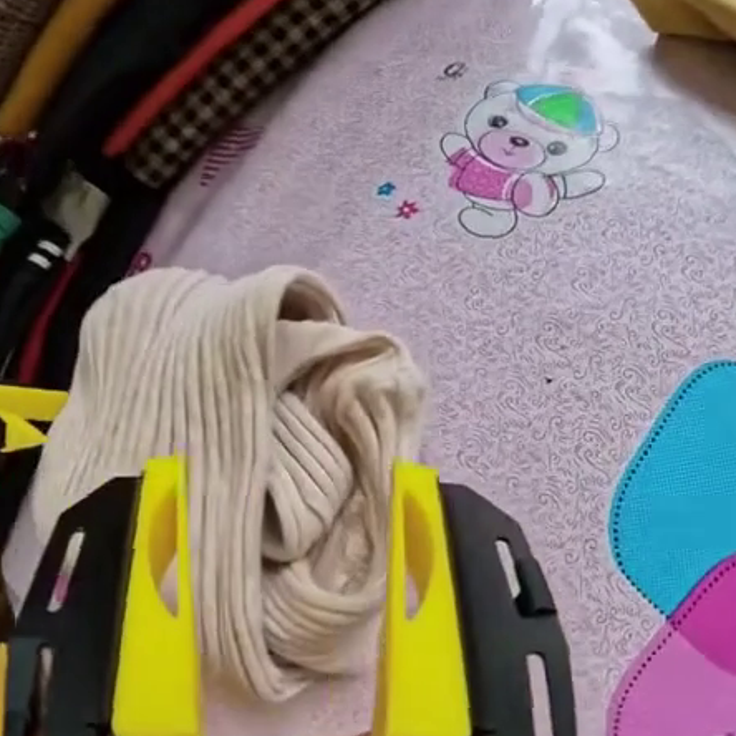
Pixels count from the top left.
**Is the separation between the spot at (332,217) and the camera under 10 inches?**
No.

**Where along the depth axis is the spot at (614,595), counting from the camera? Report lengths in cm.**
Seen from the camera, the spot at (614,595) lies at a depth of 21.6 centimetres.

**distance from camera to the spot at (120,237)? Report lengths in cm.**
From the viewpoint of this photo, the spot at (120,237) is 57.0 centimetres away.

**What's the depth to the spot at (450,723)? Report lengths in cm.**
Along the camera's viewing axis, the spot at (450,723) is 5.5 centimetres out.

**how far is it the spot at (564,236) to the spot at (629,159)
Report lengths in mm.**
The distance separating the spot at (564,236) and the spot at (629,159) is roughly 85 millimetres.

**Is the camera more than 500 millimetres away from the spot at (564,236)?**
No.

